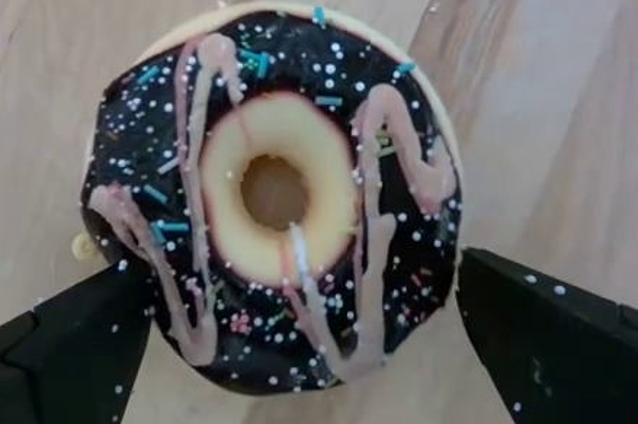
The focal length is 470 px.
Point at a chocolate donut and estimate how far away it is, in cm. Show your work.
Pixel: (273, 198)
Opposite edges: (165, 35), (398, 345)
Size in pixels = √((398 - 165)² + (345 - 35)²) = 388 px
Actual size ≈ 8.0 cm
Distance from the camera = focal length × actual size / size in pixels = 470 × 8.0 / 388 = 9.7 cm
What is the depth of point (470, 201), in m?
0.122
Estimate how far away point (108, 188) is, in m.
0.090
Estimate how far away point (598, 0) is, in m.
0.124
